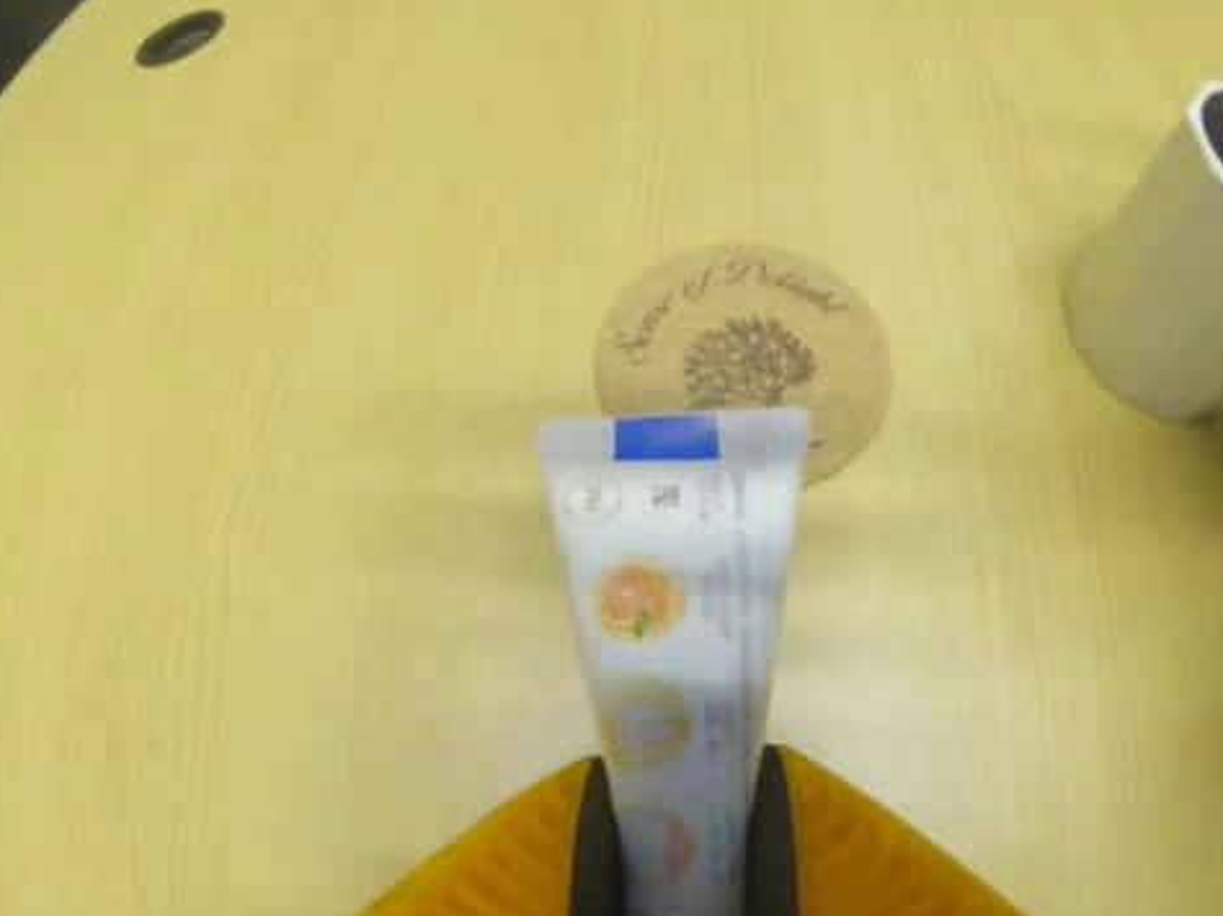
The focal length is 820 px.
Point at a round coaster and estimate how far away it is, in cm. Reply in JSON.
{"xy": [736, 328], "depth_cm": 33.8}
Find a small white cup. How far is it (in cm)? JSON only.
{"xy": [1216, 277], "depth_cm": 23.7}
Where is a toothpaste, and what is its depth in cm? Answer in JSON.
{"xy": [666, 483], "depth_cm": 11.1}
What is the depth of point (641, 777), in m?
0.11
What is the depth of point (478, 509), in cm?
29.9
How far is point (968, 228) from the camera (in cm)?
36.9
